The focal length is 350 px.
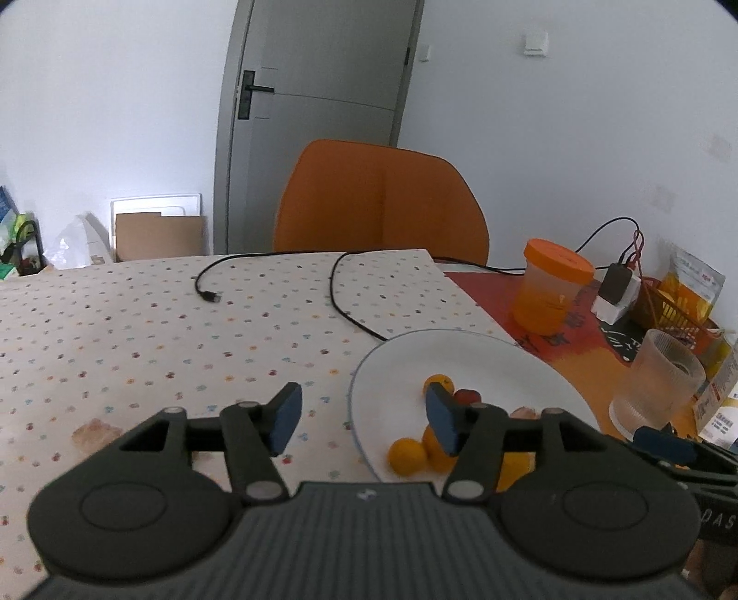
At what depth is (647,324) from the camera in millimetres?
491

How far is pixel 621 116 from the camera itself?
57.2 cm

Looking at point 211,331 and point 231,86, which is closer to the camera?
point 211,331

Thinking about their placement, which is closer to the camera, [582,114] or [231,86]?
[582,114]

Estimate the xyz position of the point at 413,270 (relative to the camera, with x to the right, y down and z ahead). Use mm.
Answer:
(69, -56, 504)

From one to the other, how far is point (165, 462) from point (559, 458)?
88mm

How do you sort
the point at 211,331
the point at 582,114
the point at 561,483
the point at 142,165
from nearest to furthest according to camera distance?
the point at 561,483
the point at 211,331
the point at 582,114
the point at 142,165

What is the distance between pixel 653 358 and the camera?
9.22 inches

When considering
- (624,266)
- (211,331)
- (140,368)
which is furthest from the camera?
(624,266)

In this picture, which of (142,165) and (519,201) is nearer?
(519,201)

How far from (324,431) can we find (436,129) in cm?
141.6

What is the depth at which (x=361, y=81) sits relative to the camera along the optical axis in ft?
4.540

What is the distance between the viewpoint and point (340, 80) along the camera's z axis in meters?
1.346

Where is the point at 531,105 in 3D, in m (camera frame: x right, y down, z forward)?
(0.512, -0.632, 0.839)

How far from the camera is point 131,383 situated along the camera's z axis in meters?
0.229

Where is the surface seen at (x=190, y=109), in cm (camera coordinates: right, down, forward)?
(-77.7, -87.9, 118.0)

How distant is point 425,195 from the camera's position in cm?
72.5

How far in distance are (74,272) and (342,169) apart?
51.7 cm

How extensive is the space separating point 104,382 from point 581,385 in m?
0.483

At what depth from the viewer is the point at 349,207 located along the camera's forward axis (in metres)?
0.665

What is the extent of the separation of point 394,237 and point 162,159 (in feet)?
4.014

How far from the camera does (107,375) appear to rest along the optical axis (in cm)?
22.8

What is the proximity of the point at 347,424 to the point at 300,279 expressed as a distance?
224mm
